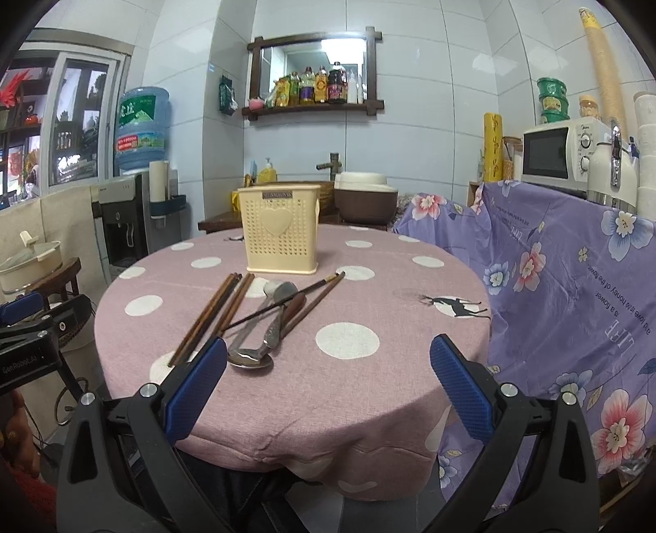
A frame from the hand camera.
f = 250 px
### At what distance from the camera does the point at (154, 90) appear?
approx. 71.5 cm

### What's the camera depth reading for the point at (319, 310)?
approx. 33.9 cm

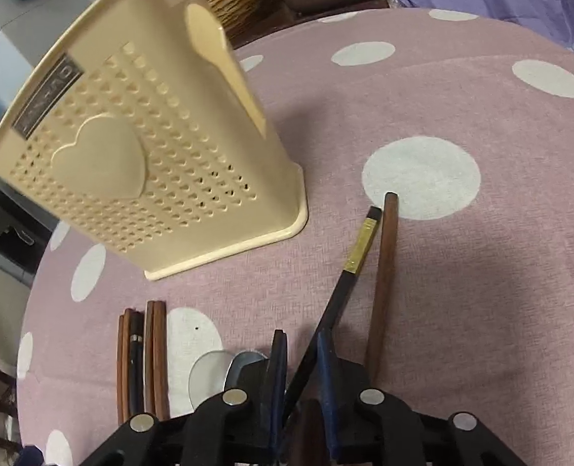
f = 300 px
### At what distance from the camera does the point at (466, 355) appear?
approx. 10.4 cm

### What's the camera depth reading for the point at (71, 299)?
approx. 26.9 cm

